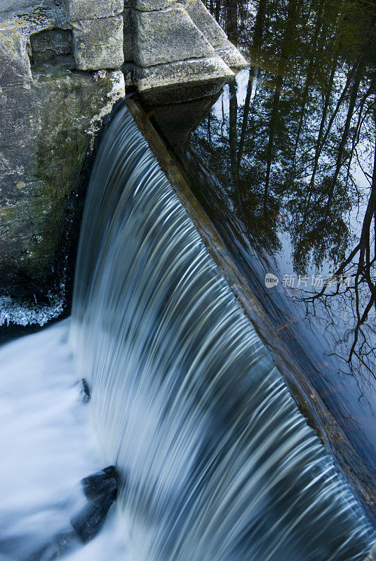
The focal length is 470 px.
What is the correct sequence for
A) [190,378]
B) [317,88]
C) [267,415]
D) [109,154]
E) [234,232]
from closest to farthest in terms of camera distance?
[267,415] < [190,378] < [234,232] < [109,154] < [317,88]

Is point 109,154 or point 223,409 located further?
point 109,154

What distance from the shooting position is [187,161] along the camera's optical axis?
296 centimetres

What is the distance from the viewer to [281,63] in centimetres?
400

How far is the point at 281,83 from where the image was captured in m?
3.74

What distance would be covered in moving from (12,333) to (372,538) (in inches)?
112

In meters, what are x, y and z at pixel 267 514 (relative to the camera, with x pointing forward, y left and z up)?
(1.44, -0.24, -0.71)

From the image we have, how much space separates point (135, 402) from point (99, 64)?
2.00 m

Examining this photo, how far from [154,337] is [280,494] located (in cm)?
98

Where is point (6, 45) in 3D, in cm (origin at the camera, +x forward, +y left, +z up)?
(254, 97, 126)

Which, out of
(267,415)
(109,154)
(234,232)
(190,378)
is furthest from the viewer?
(109,154)

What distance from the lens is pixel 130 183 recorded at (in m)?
2.65

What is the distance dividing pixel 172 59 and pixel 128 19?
36 centimetres

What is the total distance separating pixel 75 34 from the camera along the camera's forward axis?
9.04ft

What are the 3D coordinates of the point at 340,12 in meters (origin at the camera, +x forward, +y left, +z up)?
(4.28, -1.37, 2.41)

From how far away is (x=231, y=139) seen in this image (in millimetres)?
3170

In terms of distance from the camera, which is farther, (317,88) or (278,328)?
(317,88)

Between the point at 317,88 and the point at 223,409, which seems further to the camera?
the point at 317,88

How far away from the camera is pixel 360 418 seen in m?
1.65

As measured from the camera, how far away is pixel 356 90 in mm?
3479

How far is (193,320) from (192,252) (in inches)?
12.7

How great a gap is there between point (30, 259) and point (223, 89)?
191 cm

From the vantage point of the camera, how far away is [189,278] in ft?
6.67
